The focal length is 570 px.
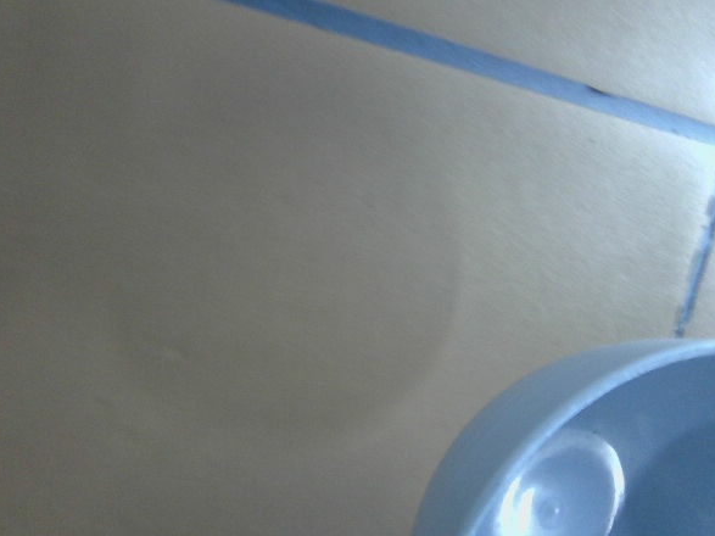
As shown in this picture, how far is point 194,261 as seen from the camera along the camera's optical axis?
0.218m

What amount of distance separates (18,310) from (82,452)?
0.189ft

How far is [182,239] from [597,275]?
19.5cm

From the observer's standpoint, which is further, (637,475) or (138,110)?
(138,110)

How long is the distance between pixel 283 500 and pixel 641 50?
264 mm

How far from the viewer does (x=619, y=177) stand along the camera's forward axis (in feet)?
0.898

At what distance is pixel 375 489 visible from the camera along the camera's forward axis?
249 millimetres

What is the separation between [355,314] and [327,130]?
0.252ft

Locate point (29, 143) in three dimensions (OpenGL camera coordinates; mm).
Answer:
(-112, 43, -196)

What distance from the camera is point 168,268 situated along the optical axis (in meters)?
0.215

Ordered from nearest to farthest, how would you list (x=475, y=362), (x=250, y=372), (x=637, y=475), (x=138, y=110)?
(x=637, y=475)
(x=138, y=110)
(x=250, y=372)
(x=475, y=362)

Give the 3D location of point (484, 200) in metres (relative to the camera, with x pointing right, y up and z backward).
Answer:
(0.057, 0.030, -0.253)

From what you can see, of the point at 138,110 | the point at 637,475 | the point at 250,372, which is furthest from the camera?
the point at 250,372

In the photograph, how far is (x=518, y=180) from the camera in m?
0.257

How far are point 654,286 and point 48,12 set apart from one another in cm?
29.2

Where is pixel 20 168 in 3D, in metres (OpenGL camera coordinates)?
(-0.115, 0.034, -0.196)

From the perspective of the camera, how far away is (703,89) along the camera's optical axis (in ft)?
0.930

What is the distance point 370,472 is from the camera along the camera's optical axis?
0.247 metres

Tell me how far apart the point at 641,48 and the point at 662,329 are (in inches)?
5.60

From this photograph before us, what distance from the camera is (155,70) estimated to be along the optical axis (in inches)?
8.08

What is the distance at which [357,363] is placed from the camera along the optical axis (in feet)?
0.802

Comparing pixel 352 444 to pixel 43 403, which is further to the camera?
pixel 352 444

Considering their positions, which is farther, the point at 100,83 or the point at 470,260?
the point at 470,260
